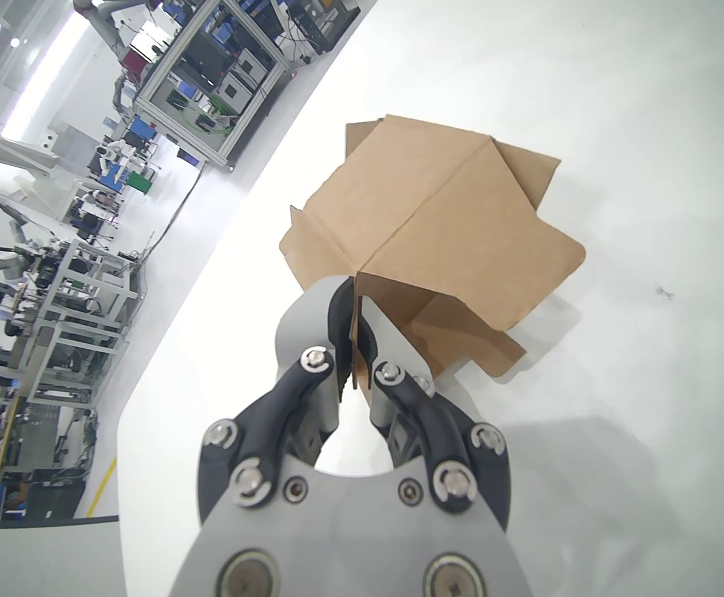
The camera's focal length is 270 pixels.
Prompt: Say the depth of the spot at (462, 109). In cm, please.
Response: Its depth is about 21.5 centimeters.

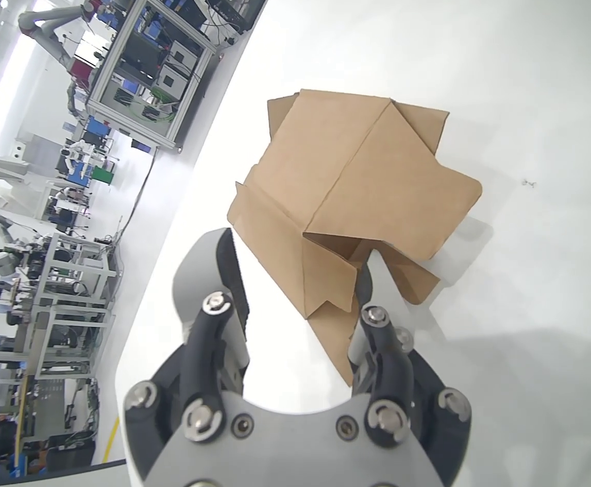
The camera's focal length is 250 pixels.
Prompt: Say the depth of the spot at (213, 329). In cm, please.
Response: Its depth is about 7.4 centimeters.

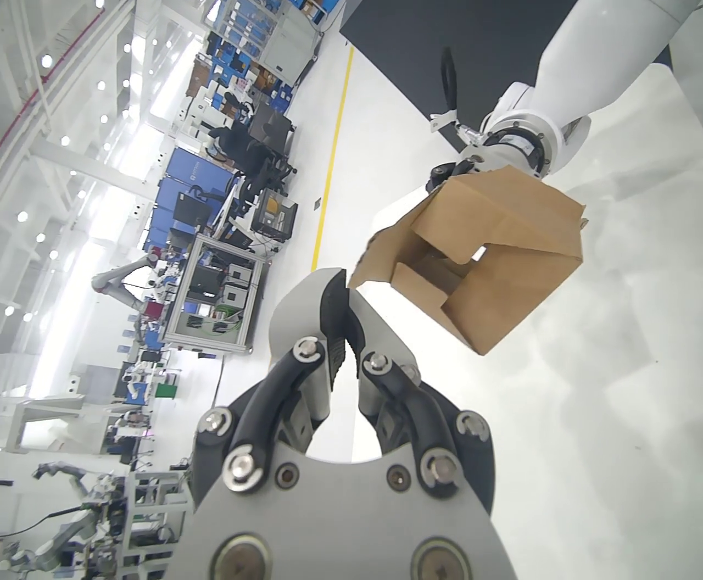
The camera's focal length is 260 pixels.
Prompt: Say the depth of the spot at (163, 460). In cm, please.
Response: Its depth is about 515.4 centimeters.

